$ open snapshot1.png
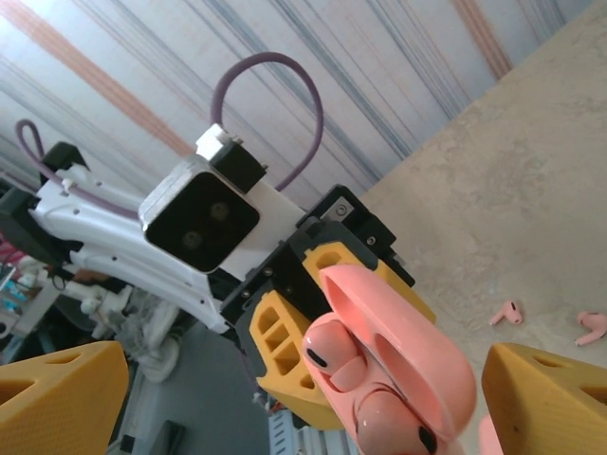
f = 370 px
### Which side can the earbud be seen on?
right

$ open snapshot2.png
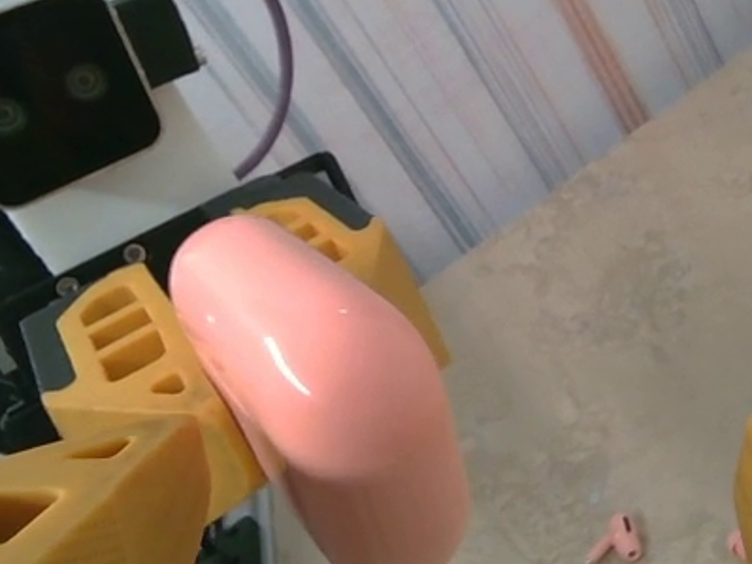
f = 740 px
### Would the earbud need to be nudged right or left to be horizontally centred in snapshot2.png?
left

